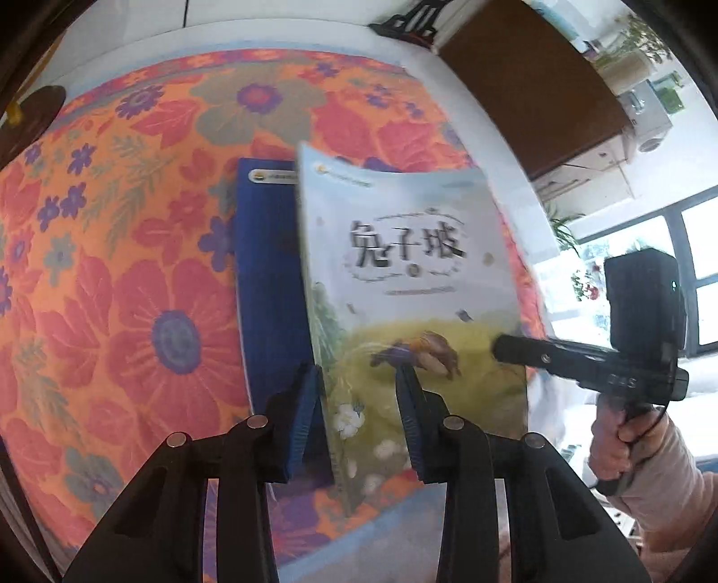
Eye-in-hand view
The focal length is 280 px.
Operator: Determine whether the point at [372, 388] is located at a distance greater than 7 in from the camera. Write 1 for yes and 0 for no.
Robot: 0
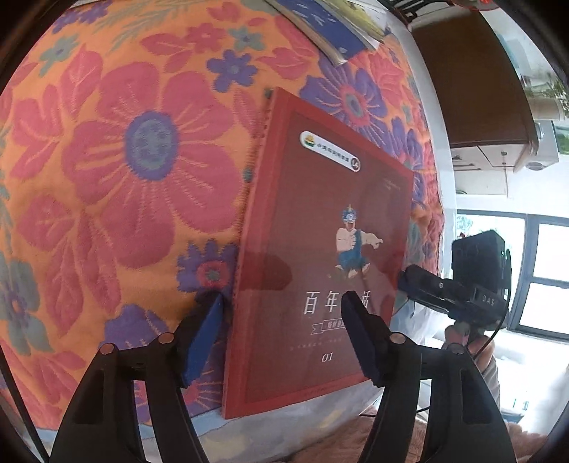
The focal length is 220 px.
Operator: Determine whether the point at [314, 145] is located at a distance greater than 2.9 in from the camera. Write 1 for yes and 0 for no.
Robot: 1
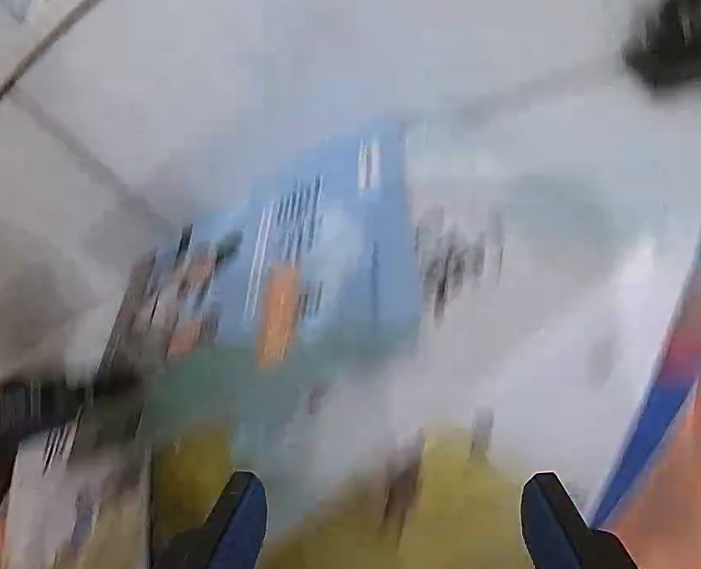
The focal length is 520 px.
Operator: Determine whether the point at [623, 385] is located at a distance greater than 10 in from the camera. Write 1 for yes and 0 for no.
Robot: 0
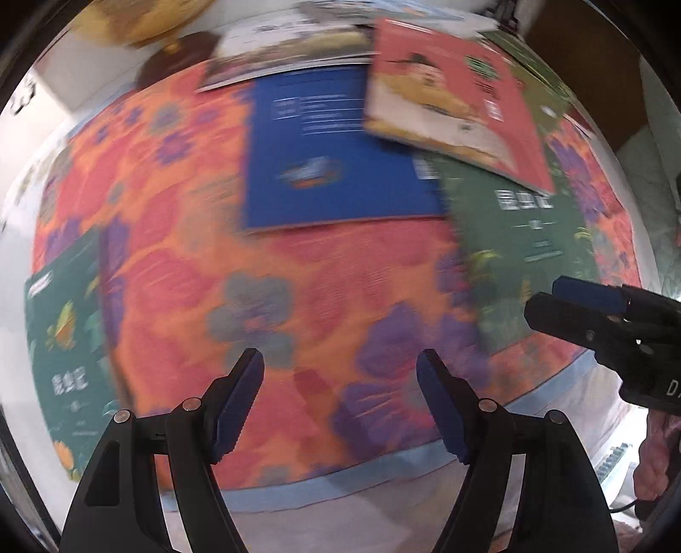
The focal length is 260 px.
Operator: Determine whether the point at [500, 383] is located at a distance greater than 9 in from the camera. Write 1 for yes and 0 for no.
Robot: 0
